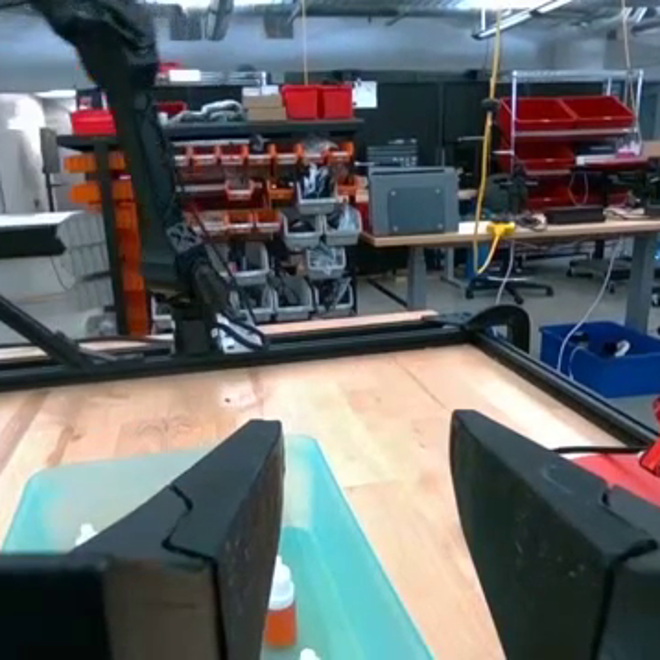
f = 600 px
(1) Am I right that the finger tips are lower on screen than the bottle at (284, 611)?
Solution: No.
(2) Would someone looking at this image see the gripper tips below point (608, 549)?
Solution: No.
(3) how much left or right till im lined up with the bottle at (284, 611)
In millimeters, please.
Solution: 24 mm to the left.
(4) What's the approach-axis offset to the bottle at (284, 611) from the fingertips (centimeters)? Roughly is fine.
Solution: 14 cm.
